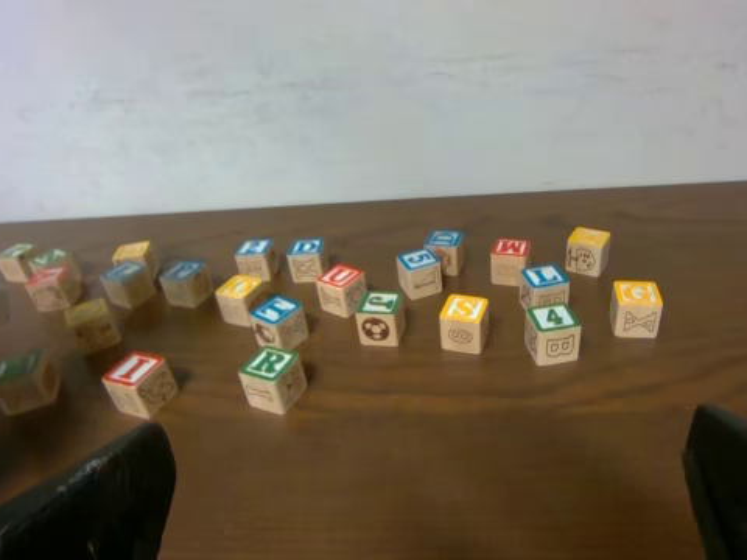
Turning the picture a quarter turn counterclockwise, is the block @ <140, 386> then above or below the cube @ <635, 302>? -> Below.
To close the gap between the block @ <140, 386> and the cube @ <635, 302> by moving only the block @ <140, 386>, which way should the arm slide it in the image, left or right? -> Right.
